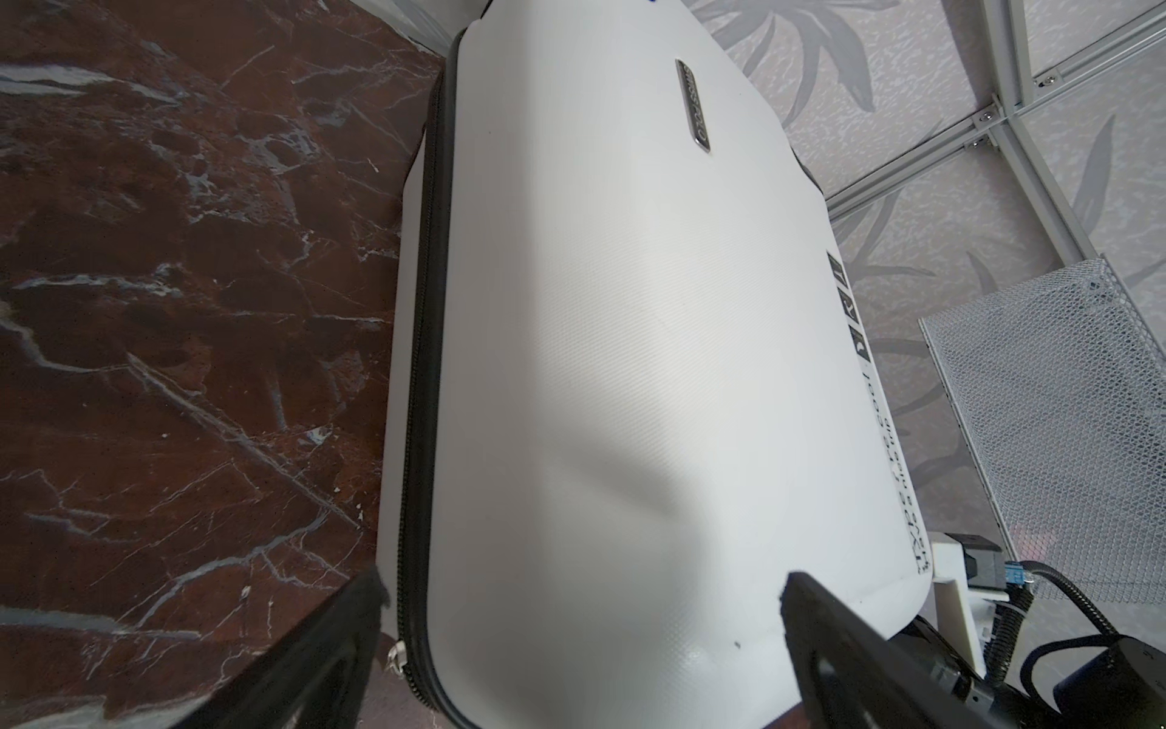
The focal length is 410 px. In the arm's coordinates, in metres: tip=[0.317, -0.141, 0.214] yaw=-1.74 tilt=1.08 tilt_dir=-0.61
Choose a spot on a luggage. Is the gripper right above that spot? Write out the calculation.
Luggage: at (641, 449)
Going straight down, the gripper lands at: (351, 590)
Offset right in the picture ~ 0.021 m
Offset up in the picture ~ 0.035 m
Picture right, in the arm's axes = (cos(yaw), sin(yaw)) = (cos(-1.74), sin(-1.74)) = (-0.168, -0.986)
Picture up, in the arm's axes = (-sin(yaw), cos(yaw)) = (0.986, -0.168)
Move = offset right * picture right + offset up * picture up = 0.021 * (-0.168, -0.986) + 0.035 * (0.986, -0.168) = (0.031, -0.027) m
Goal = tip + move = (0.317, -0.141) + (0.031, -0.027) = (0.348, -0.168) m
Length of the move = sqrt(0.031**2 + (-0.027)**2) = 0.041 m
Lined up (within 0.02 m)? 0.041 >= 0.02, so no
